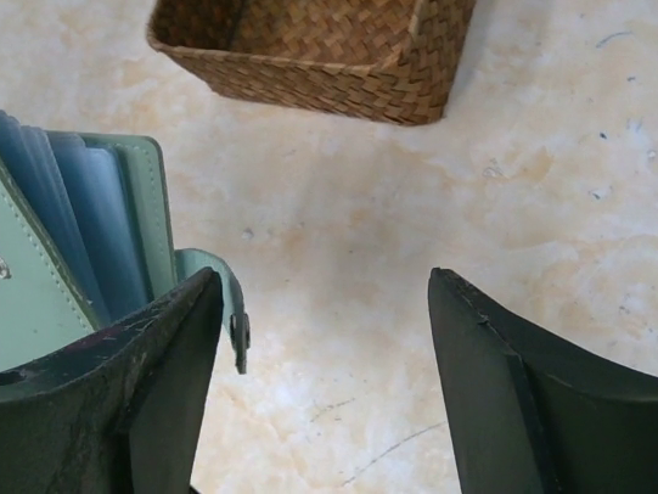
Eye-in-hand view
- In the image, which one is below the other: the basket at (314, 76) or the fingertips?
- the fingertips
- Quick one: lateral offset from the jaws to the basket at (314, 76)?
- 1.1cm to the left
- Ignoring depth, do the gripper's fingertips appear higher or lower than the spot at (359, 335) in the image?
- higher
